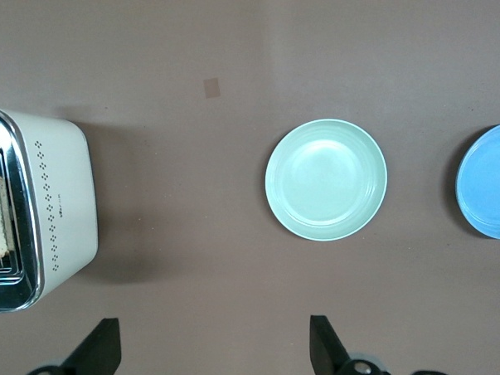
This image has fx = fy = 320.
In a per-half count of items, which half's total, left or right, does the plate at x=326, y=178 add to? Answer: right
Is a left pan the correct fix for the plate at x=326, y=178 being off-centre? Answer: no
